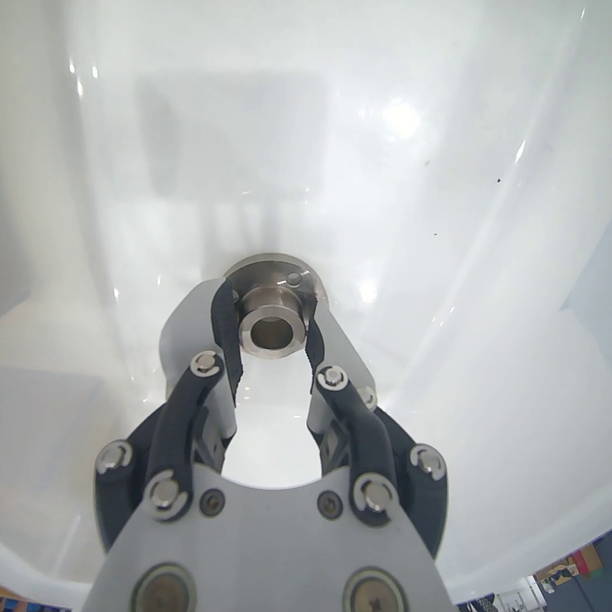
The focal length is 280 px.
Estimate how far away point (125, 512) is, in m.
0.06
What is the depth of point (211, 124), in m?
0.10
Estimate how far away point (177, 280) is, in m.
0.13
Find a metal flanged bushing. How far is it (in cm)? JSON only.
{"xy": [278, 292], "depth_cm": 12.1}
